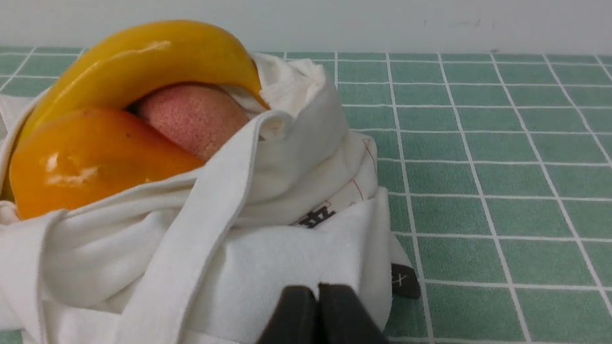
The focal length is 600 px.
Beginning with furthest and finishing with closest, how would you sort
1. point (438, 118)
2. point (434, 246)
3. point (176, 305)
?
point (438, 118) → point (434, 246) → point (176, 305)

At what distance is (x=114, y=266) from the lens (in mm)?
225

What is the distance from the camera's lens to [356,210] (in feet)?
0.821

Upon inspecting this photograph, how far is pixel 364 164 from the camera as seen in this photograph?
30.4cm

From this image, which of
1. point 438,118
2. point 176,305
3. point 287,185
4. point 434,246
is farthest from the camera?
point 438,118

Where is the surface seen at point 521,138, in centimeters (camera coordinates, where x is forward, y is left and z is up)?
(44.4, -15.6, 2.4)

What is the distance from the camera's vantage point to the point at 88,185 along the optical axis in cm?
25.3

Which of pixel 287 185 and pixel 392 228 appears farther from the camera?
pixel 392 228

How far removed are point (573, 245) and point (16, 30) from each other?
49.9 centimetres

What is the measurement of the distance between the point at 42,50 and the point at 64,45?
0.067 ft

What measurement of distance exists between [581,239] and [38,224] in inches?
11.52

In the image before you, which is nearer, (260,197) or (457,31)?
(260,197)

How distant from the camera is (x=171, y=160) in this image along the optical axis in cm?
27.7

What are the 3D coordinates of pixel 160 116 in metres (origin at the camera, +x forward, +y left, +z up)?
(0.304, 0.074, 0.028)

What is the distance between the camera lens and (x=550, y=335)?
0.098 meters

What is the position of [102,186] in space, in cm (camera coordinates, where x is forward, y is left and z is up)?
(25.5, 8.7, -0.6)

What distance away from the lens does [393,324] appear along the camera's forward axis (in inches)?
11.64

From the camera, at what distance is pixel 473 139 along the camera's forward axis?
17.28 inches

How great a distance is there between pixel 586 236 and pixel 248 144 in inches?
9.07

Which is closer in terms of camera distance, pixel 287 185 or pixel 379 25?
pixel 287 185

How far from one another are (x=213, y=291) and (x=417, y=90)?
13.18 inches

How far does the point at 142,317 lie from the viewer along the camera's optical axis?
19.8cm

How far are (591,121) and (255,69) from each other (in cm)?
27.3
